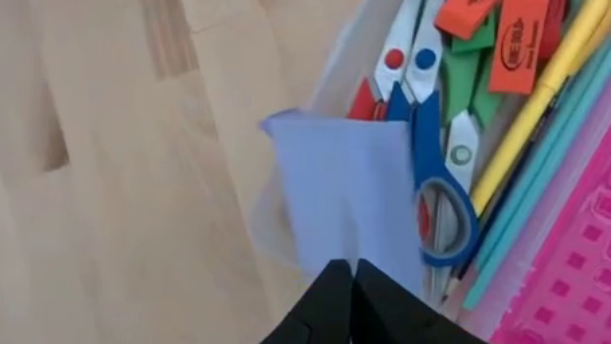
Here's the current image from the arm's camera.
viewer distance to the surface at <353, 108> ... 238 millimeters.
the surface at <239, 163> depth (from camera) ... 255 millimeters.
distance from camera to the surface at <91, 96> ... 266 millimeters.
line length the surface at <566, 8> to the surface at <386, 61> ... 95 millimeters.
